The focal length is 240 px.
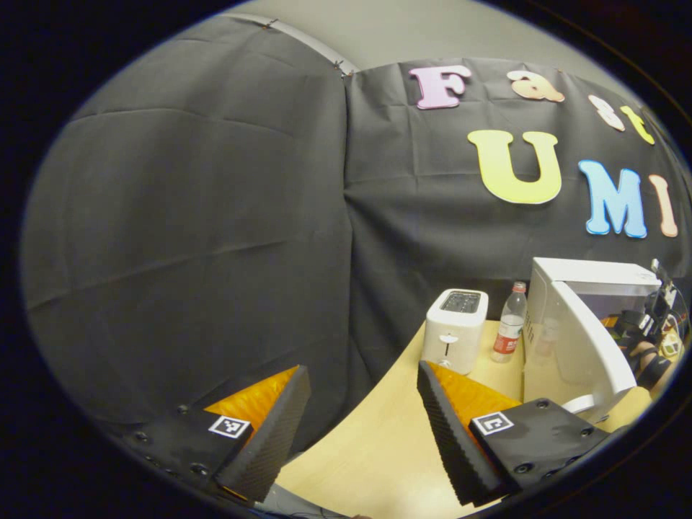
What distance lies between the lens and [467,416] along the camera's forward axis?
0.219 feet

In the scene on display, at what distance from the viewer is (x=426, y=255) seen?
0.80m

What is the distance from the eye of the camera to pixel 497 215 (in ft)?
2.11

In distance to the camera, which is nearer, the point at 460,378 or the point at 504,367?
the point at 460,378

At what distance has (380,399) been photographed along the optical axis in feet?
1.30

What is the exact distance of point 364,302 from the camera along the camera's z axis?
0.98 metres

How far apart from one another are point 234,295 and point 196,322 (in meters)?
0.13

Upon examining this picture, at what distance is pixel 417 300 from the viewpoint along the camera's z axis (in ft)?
2.83

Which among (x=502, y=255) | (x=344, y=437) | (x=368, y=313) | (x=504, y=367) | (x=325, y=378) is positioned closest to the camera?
(x=344, y=437)

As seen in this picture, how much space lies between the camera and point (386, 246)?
2.870 ft

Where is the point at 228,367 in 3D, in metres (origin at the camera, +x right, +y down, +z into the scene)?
(-0.319, 0.322, 0.495)

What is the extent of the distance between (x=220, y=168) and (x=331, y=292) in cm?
59.3

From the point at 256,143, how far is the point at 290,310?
1.901 feet

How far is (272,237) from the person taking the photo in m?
0.63

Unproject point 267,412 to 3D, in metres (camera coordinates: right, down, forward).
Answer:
(-0.038, 0.080, 0.080)

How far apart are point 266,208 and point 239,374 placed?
0.53m

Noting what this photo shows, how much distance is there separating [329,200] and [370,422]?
76.9 cm

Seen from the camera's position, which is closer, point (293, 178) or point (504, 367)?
point (504, 367)

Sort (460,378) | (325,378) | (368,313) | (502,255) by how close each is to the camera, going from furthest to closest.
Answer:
(368,313) → (325,378) → (502,255) → (460,378)

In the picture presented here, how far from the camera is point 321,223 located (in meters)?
0.79

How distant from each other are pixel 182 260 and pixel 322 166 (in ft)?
1.95

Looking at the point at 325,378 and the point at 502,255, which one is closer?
the point at 502,255

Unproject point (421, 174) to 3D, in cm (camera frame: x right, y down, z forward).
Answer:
(26.9, -35.4, 75.9)
